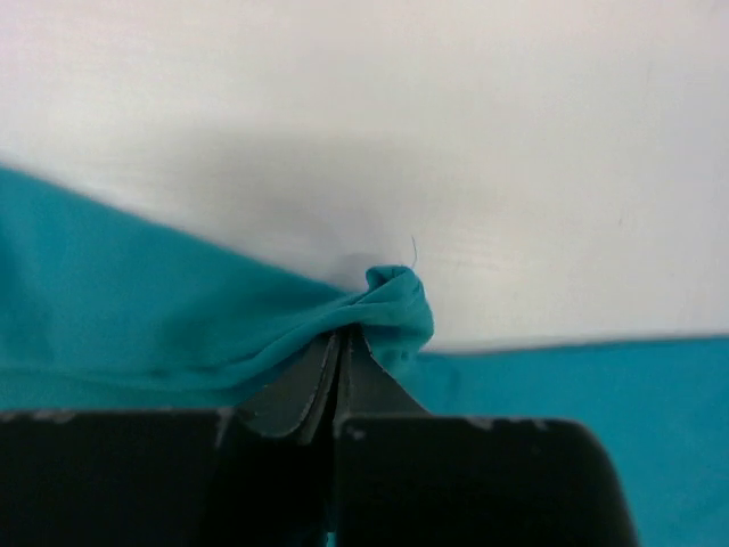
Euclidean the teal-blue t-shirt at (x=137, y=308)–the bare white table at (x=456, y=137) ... 4.9 in
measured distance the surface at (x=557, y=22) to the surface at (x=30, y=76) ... 7.3 in
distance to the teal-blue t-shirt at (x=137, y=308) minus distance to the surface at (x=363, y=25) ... -0.8 in
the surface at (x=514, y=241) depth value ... 7.2 in
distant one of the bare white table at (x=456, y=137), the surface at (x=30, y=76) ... The bare white table at (x=456, y=137)
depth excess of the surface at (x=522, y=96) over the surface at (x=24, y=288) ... 2.0 in
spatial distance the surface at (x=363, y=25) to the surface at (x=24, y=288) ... 5.3 in
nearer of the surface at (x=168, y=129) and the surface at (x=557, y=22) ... The surface at (x=168, y=129)
